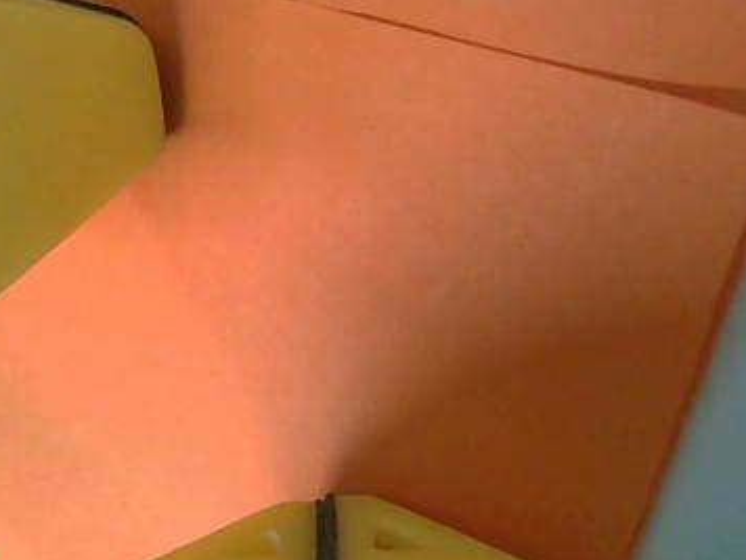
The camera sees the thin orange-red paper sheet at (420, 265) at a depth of 8.5 centimetres.
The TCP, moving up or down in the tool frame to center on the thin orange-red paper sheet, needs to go 3.2 centimetres up.
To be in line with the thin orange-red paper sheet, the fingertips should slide 0.9 centimetres right.
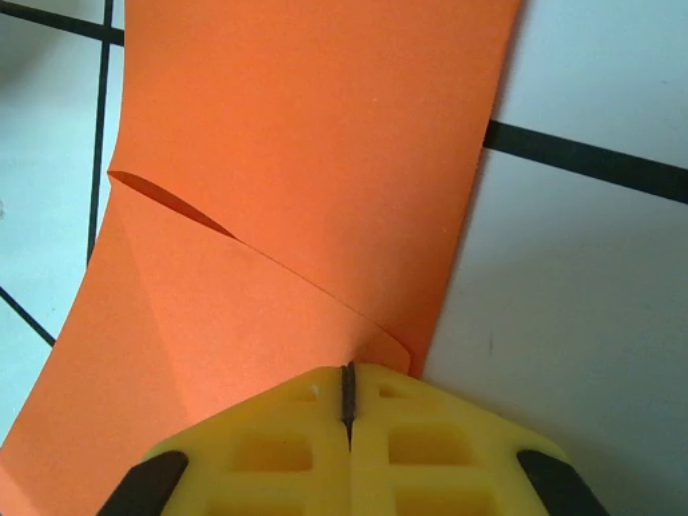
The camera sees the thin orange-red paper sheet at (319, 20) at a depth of 9.2 centimetres.
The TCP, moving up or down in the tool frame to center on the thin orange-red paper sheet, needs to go 5.9 centimetres up.
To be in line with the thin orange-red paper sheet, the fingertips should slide 0.5 centimetres left.
